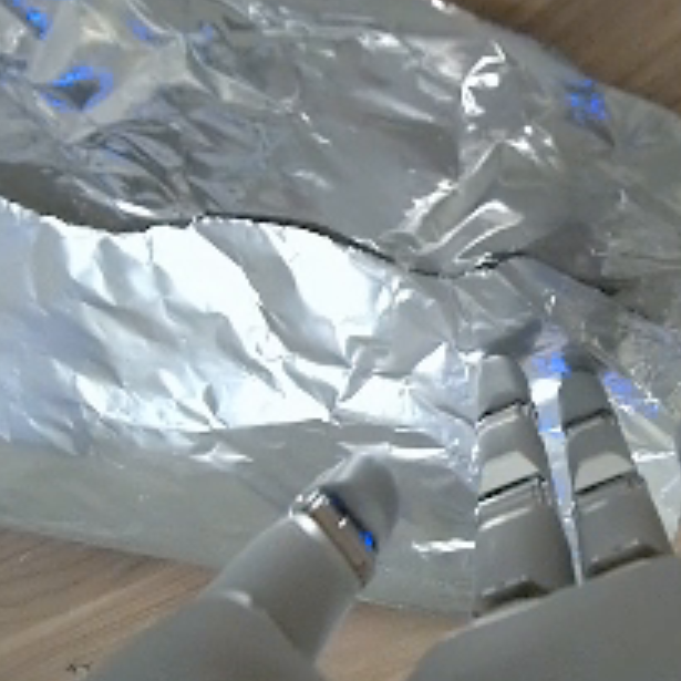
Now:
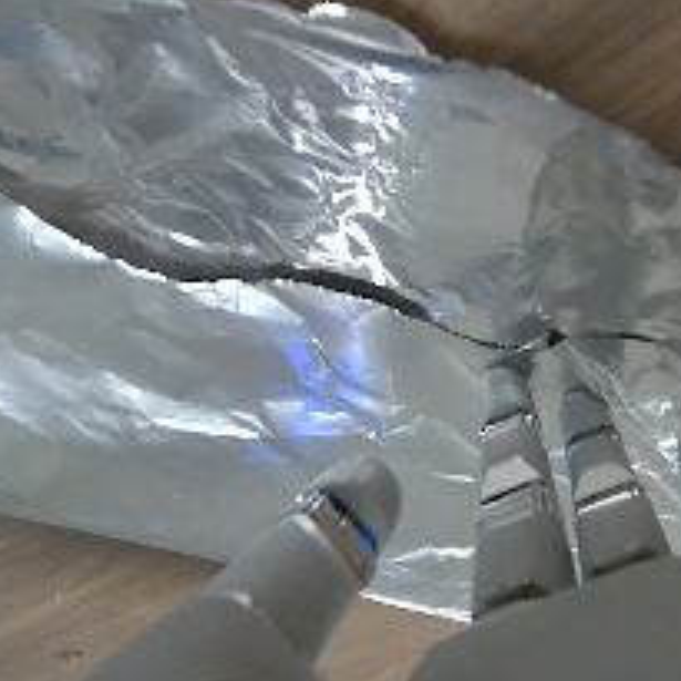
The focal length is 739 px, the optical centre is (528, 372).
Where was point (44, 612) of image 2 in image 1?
[57, 625]
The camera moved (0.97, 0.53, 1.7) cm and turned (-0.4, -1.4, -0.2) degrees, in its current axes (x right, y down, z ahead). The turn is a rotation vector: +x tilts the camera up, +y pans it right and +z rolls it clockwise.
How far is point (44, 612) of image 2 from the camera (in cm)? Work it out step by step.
Match in image 1: (57, 625)
Lens distortion: small, but non-square pixels can throw off triangulation
Depth ≈ 40.2 cm
